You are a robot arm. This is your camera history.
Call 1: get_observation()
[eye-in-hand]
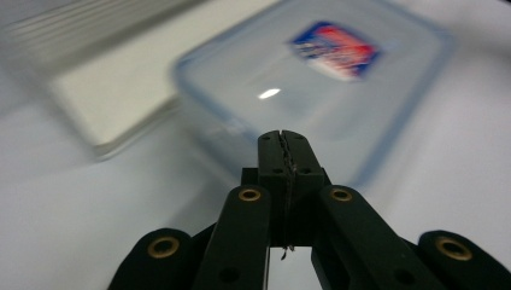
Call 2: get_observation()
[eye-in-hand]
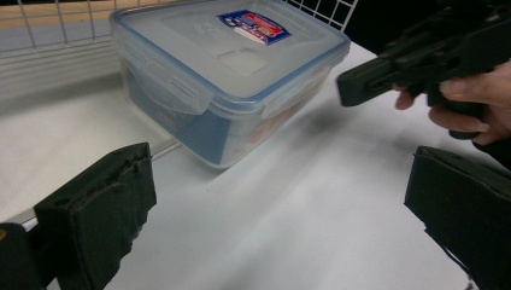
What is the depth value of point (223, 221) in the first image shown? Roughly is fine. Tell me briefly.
62 millimetres.

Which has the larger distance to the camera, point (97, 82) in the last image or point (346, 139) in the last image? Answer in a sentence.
That's point (346, 139) in the last image.

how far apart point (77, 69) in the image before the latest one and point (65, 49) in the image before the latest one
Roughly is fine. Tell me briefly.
Roughly 29 millimetres.

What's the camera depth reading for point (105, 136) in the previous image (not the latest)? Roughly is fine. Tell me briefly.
184 millimetres.

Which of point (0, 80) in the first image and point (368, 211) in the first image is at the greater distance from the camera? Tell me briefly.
Point (0, 80) in the first image.

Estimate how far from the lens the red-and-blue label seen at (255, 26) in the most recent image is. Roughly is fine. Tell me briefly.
Somewhere near 219 millimetres.

